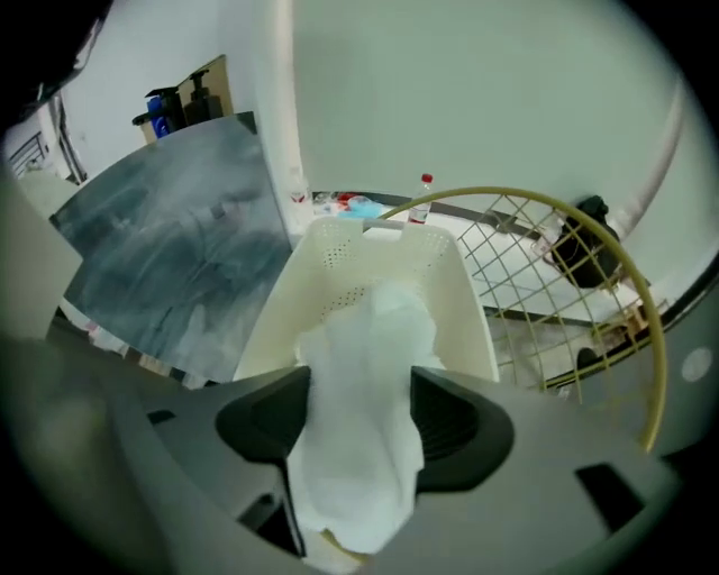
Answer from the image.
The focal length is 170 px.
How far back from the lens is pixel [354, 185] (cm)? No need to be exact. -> Approx. 59 cm
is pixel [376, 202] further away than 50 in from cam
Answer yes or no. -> No
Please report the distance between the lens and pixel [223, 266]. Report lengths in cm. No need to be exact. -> Approx. 36 cm
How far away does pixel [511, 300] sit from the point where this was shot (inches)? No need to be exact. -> Approx. 19 in
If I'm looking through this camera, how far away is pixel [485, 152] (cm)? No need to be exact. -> Approx. 42 cm
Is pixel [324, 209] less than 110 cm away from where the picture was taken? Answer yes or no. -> Yes
